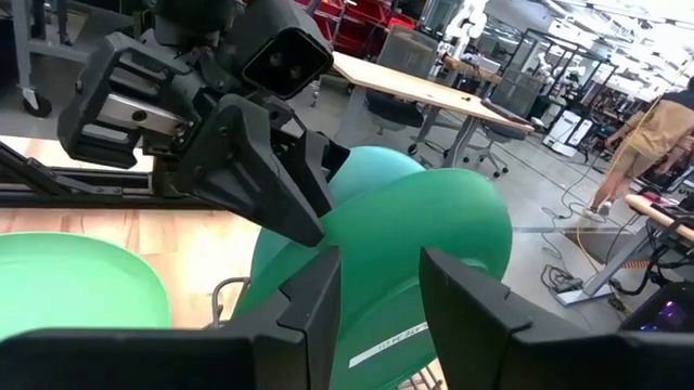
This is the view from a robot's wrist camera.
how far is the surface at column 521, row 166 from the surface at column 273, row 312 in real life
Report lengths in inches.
201.5
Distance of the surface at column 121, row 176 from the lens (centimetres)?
52.4
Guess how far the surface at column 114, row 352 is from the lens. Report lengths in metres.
0.034
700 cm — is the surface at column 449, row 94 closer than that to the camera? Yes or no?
Yes.
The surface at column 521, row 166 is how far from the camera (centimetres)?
461.9
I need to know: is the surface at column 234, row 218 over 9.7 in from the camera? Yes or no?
Yes.
